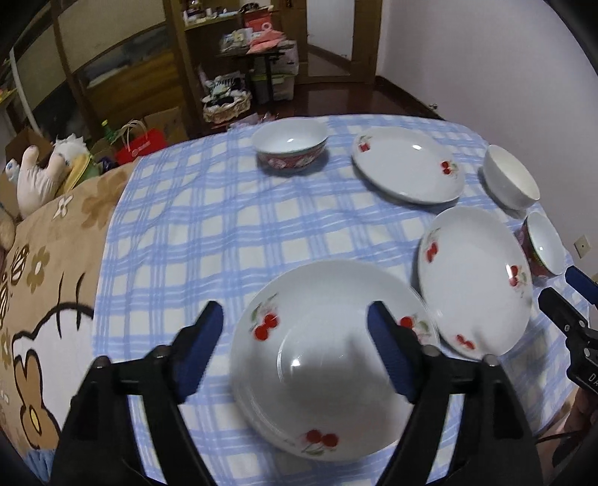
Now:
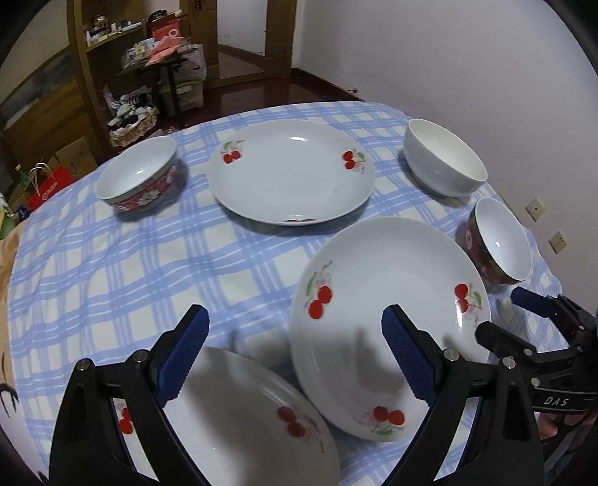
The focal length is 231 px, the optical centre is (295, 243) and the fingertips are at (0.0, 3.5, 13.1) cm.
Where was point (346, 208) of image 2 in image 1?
[444, 199]
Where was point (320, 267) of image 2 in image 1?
[434, 229]
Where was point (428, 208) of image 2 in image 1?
[496, 213]
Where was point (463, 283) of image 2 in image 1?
[516, 265]
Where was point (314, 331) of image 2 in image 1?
[427, 269]
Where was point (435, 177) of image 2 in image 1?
[502, 191]
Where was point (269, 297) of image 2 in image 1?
[398, 244]
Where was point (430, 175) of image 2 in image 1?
[499, 189]
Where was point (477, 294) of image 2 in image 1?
[524, 274]
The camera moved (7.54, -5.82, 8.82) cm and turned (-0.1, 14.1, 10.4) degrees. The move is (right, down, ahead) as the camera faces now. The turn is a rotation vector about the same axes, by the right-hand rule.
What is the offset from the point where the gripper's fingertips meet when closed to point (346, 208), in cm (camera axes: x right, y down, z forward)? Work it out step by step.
Match in image 1: (444, 199)
Lens distortion: too large to triangulate
Estimated depth ≈ 22.4 cm
Right of the camera = (x - centre x) · depth / focal length = (346 - 295) · 22.4 / 231 = 4.9 cm
Down from the camera = (y - centre y) · depth / focal length = (208 - 243) · 22.4 / 231 = -3.4 cm
From the fingertips = (right, down, depth) - fingertips = (4.9, -3.4, 22.4) - (0.0, 3.5, 13.1) = (4.9, -6.9, 9.3) cm
If I closed now, would that point be between the fingertips? no
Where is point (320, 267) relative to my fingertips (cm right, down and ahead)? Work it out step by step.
Match in image 1: (434, 229)
Lens distortion: too large to triangulate
Estimated depth ≈ 17.4 cm
Right of the camera = (x - centre x) · depth / focal length = (320 - 295) · 17.4 / 231 = 1.9 cm
Down from the camera = (y - centre y) · depth / focal length = (267 - 243) · 17.4 / 231 = 1.8 cm
From the fingertips = (right, down, depth) - fingertips = (1.9, 1.8, 17.4) - (0.0, 3.5, 13.1) = (1.9, -1.7, 4.3) cm
If I closed now, would that point be between the fingertips? no
